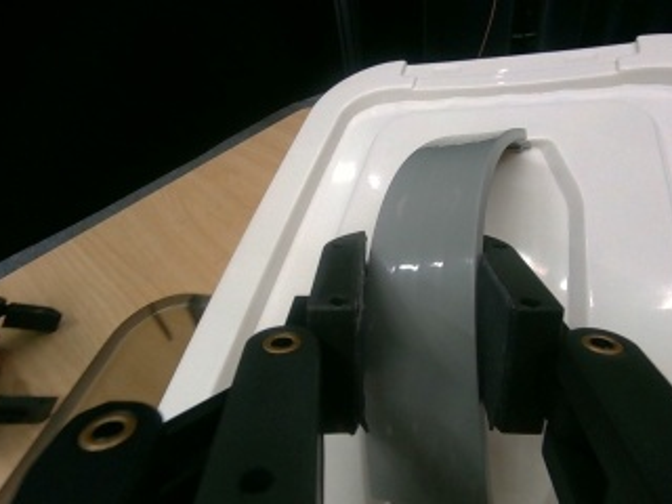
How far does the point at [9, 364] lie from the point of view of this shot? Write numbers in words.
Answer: Sixteen inches.
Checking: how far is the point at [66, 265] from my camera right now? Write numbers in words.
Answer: Twenty inches.
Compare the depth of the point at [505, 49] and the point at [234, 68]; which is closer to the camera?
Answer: The point at [234, 68].
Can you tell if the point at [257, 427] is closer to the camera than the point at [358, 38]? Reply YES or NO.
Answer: YES.
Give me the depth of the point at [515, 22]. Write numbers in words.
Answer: Fifty-five inches.
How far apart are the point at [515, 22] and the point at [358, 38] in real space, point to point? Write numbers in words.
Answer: Twenty inches.
